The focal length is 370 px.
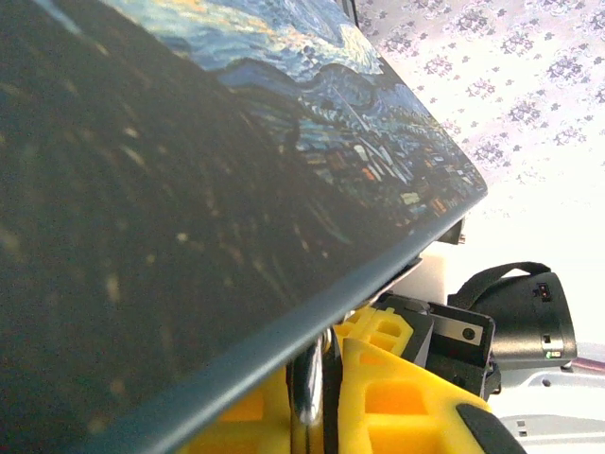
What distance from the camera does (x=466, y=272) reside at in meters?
0.691

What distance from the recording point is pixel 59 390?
35 mm

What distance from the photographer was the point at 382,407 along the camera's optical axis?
0.232 ft

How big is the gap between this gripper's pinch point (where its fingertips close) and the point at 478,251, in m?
0.666

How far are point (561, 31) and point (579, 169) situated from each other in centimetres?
22.0

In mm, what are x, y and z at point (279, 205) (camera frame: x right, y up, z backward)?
(-4, 4, -63)

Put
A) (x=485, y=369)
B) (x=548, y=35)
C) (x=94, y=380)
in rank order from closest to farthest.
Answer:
(x=94, y=380) < (x=485, y=369) < (x=548, y=35)

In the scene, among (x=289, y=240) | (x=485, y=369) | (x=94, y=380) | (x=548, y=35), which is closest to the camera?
(x=94, y=380)

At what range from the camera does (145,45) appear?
60 millimetres

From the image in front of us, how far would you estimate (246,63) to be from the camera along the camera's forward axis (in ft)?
0.254

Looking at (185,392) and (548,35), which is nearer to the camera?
(185,392)

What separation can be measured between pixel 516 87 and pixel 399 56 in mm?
204

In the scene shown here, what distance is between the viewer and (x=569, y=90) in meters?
0.588

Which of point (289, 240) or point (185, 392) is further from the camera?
point (289, 240)

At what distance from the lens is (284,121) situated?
76 millimetres

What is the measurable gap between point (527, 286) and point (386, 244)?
17.3cm

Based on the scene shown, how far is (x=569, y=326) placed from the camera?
0.632ft

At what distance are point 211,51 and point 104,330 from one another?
0.056 m

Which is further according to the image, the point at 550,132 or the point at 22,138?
the point at 550,132

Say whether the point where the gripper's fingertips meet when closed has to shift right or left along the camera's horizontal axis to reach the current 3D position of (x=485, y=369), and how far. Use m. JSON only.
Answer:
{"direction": "right", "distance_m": 0.078}

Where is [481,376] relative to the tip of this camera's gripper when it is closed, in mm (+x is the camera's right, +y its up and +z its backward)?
(76, -30, -65)

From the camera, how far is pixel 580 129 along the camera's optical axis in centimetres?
59.1

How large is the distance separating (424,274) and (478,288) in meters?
0.050

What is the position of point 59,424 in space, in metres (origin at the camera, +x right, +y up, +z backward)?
(-0.022, -0.018, -0.033)

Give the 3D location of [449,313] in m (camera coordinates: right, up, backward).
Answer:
(0.068, -0.039, -0.168)

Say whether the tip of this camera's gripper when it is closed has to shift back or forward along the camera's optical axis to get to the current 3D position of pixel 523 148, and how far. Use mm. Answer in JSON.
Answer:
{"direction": "forward", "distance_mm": 530}

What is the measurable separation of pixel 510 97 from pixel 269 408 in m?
0.706
